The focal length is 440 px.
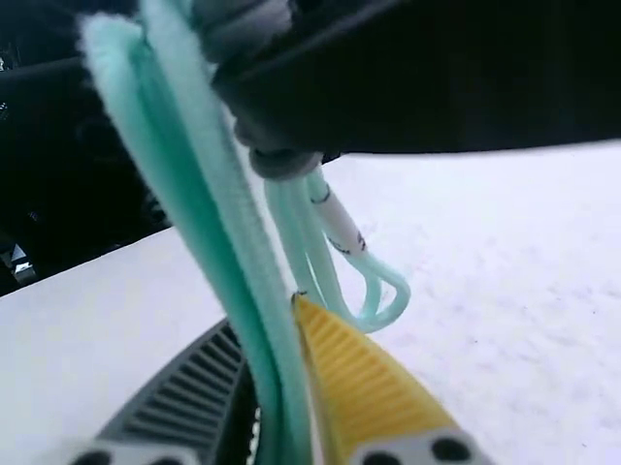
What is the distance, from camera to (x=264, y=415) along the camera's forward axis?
0.352 ft

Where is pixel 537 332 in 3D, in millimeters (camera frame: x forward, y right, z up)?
(283, 145, -62)

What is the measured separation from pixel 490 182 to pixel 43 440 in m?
0.44

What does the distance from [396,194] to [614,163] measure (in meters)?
0.21

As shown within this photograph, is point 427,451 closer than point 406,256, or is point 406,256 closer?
point 427,451

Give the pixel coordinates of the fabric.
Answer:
[218, 233]

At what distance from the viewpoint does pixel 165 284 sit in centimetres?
42.5

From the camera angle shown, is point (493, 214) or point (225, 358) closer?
point (225, 358)

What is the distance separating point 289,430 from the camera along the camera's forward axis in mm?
112

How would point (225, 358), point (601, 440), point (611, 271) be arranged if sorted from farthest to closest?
point (611, 271) > point (601, 440) > point (225, 358)

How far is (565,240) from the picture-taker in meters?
0.35

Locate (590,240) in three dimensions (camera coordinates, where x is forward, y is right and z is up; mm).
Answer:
(345, 220, -4)

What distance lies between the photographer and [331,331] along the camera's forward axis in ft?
0.40

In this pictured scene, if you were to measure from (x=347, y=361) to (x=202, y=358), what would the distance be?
0.119ft

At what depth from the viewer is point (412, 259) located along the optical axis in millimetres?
375

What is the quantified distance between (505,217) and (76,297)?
41.9cm

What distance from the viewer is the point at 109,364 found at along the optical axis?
1.144 feet

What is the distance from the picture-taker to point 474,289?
0.33m
